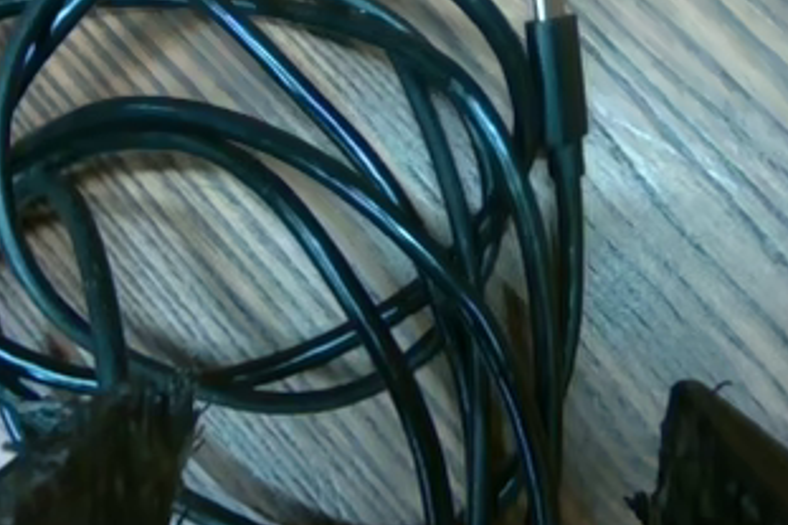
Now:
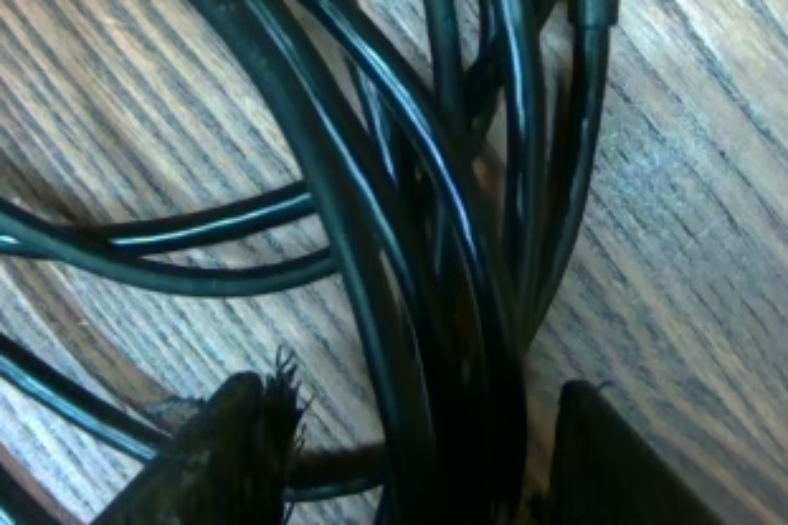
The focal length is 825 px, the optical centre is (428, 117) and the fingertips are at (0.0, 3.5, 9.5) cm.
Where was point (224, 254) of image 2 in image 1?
[311, 378]
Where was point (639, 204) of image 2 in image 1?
[606, 305]
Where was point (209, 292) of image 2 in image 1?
[303, 410]
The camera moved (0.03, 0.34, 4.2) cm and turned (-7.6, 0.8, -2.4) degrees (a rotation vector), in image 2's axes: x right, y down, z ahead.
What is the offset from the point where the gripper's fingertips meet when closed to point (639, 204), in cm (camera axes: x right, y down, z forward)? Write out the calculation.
Same point in image 1: (606, 305)
Lens distortion: small
Corrected for the turn = (606, 305) rotated by (7.6, -0.8, 2.4) degrees = (585, 199)
Shift in x = 585 − 639 = -54 px
Pixels from centre = 585 − 428 = 157 px
Depth = (focal length × move right − pixels from centre × move ahead) / shift = (825 × 0.03 − 157 × 4.2) / (-54) = (24.75 − 659.4) / (-54) = -634.65 / (-54) = 11.8 cm
Right of the camera = (x − centre x) × depth / focal length = (639 − 428) × 11.8 / 825 = 3.0 cm
Down from the camera = (y − centre y) × depth / focal length = (204 − 117) × 11.8 / 825 = 1.2 cm
Offset = (right, down, depth) − fingertips = (3.0, 1.2, 11.8) − (0.0, 3.5, 9.5) = (3.0, -2.3, 2.3) cm
Between the fingers? no
